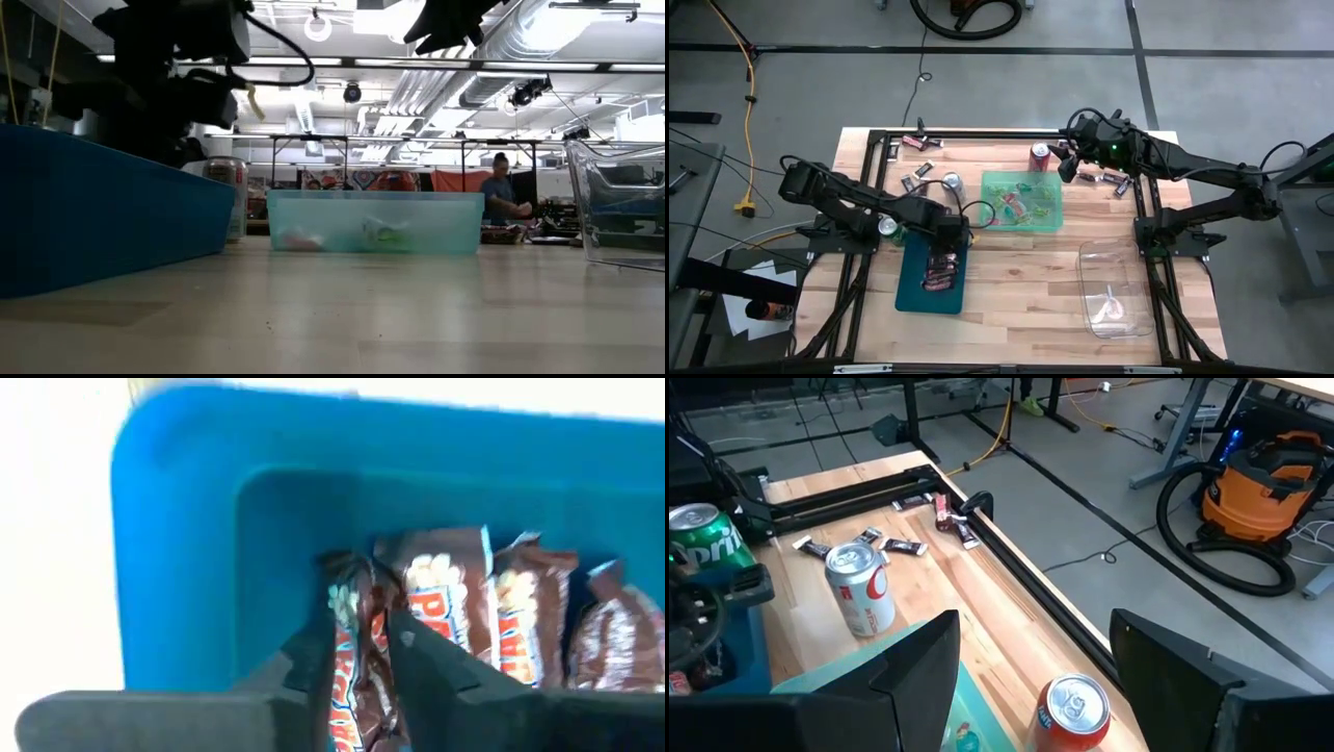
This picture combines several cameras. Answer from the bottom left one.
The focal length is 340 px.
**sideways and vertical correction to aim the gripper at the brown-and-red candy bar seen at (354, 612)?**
3 millimetres left; 3 millimetres up

